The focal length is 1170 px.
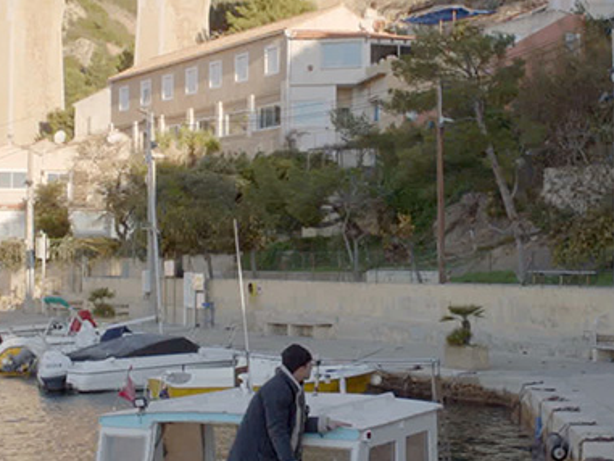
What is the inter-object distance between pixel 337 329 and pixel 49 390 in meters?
9.79

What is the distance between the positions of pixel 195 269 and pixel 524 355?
78.4 ft

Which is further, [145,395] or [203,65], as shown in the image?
[203,65]

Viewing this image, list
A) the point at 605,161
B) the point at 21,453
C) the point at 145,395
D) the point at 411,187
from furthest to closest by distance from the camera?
the point at 411,187 > the point at 605,161 > the point at 21,453 > the point at 145,395

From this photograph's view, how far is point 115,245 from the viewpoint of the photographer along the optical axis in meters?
56.6

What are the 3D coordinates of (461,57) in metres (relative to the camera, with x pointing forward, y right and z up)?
(37.88, 5.02, 5.60)

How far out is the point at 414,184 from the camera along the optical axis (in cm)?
4053

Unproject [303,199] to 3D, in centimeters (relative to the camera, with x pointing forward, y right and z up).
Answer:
(4233, -9, 112)

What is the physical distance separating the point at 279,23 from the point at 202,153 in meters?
12.3

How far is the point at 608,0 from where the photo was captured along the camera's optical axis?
171 feet

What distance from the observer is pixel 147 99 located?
7267cm

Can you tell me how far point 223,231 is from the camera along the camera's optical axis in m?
46.4

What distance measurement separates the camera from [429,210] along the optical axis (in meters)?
45.3

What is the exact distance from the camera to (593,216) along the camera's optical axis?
33.8 m

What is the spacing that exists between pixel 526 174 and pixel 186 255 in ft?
52.3

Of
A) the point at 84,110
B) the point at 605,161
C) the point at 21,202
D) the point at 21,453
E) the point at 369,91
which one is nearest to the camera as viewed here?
the point at 21,453

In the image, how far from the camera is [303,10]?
73964 millimetres

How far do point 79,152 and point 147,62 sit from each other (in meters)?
15.5

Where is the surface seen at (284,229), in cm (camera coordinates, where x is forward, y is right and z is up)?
(4729, -88, 2)

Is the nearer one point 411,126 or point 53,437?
point 53,437

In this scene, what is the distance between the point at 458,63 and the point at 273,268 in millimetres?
12484

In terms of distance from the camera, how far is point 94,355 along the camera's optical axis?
31297 mm

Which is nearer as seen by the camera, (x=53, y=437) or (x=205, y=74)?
(x=53, y=437)
